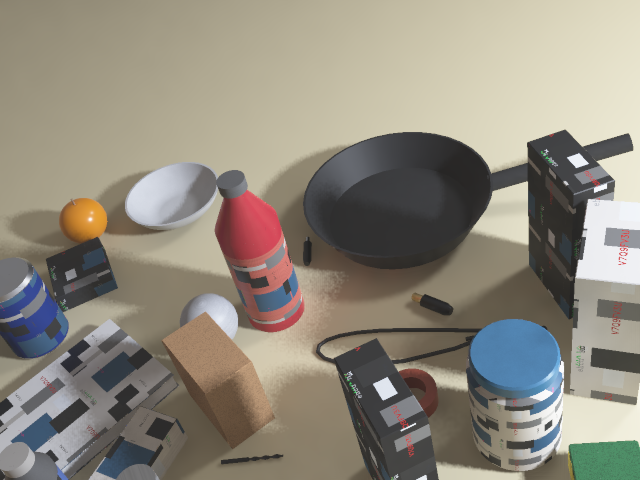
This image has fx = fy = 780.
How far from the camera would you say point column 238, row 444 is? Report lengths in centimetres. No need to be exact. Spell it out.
Eighty-one centimetres

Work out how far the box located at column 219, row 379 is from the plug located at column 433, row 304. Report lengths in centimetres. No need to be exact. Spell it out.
Twenty-seven centimetres

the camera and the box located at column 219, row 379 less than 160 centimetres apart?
Yes

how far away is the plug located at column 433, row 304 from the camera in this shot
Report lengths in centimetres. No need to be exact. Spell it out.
Eighty-eight centimetres

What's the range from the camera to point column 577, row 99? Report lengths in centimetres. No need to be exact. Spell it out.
One hundred twelve centimetres

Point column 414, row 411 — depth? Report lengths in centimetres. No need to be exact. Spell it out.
Fifty-nine centimetres

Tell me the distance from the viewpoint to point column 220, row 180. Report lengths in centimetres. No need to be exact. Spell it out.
Eighty centimetres

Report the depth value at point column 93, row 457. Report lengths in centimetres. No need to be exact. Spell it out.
Eighty-three centimetres

